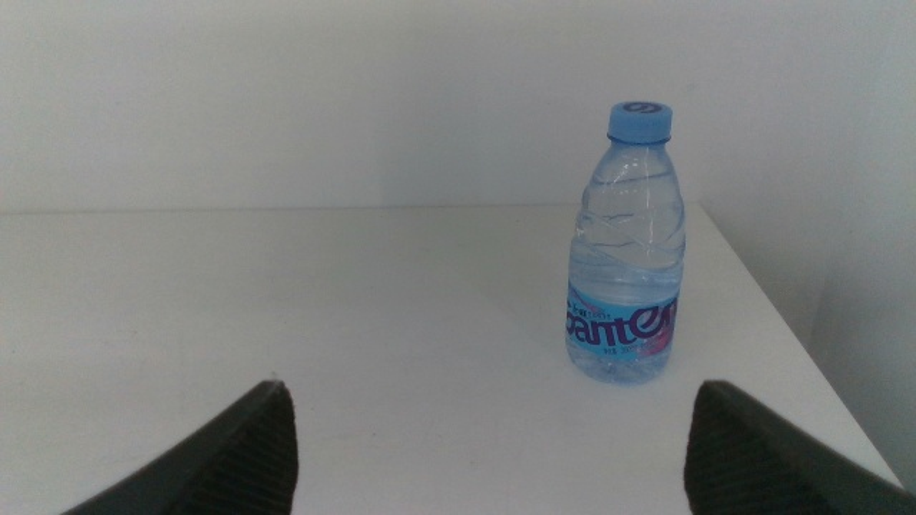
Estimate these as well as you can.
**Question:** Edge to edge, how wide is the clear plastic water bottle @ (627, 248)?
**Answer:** 6.4 cm

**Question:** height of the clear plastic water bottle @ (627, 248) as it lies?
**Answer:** 16.4 cm

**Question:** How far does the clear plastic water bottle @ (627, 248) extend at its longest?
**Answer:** 16.5 cm

